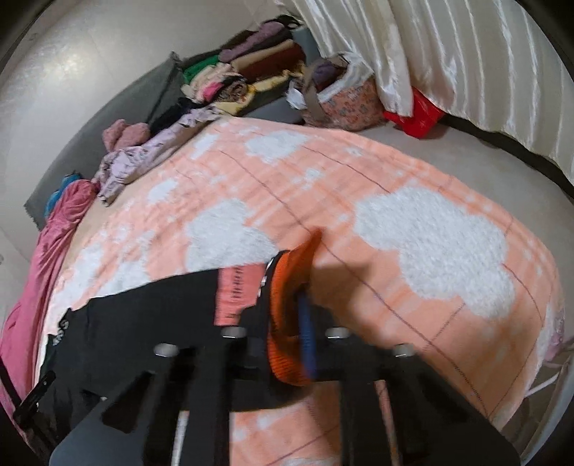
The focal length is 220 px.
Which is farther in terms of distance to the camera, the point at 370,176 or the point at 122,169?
the point at 122,169

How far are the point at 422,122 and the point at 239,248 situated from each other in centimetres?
120.0

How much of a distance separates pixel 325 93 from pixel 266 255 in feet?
3.998

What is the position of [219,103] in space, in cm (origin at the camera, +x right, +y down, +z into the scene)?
(-43.7, -87.4, 121.4)

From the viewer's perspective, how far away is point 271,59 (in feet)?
3.898

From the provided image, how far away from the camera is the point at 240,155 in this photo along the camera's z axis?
0.356 metres

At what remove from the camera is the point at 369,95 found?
100.1 cm

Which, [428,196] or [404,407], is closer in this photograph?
[404,407]

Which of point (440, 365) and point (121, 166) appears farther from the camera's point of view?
point (121, 166)

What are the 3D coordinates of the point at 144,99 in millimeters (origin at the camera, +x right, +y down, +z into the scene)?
(-1219, -1177, 1334)

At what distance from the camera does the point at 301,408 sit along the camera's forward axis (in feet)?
0.336

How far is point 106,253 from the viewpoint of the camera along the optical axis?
0.363 m

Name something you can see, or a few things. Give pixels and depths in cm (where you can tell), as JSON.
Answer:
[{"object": "orange ribbed cuff", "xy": [287, 323], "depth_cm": 9.9}, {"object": "pale satin curtain", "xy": [466, 72]}, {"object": "floral bag", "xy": [344, 97], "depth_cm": 101.4}, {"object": "red bag", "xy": [416, 115], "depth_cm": 88.9}]

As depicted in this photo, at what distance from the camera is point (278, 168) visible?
0.265m

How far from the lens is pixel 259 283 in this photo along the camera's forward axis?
6.72 inches

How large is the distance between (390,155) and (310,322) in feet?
0.676

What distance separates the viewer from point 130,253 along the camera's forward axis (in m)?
0.295

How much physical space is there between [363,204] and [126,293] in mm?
290
